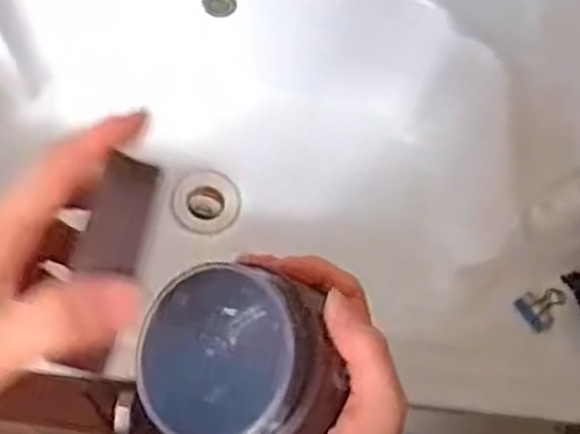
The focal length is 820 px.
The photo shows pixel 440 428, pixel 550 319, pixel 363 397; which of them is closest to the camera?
pixel 363 397

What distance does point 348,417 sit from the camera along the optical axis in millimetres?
346

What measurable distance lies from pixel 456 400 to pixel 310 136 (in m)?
0.289

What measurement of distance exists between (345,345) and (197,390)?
0.064m

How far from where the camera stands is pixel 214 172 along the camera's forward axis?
78.3 centimetres

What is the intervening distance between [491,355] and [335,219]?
23.4cm

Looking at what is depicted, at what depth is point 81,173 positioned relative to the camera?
0.951ft

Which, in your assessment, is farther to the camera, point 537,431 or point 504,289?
point 537,431

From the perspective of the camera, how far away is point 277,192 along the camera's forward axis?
31.02 inches

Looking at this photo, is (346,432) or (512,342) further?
(512,342)

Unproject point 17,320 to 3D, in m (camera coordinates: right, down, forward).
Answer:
(-0.085, 0.033, 0.248)

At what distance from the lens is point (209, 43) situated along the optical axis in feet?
2.397

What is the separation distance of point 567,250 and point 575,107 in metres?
0.139

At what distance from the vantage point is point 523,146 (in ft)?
2.177

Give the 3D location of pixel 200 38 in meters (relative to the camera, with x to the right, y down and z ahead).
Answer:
(-0.081, -0.158, 0.727)

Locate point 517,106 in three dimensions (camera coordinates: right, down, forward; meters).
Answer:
(0.180, -0.088, 0.681)

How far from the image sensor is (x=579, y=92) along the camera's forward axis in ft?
2.233

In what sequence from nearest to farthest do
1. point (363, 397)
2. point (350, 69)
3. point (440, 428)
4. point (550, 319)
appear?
point (363, 397)
point (550, 319)
point (350, 69)
point (440, 428)

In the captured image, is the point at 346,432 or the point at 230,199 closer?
the point at 346,432

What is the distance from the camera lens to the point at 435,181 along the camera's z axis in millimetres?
750

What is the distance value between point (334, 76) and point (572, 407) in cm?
34.2

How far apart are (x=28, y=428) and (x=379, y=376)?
40.84 inches

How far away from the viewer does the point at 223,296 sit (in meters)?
0.338
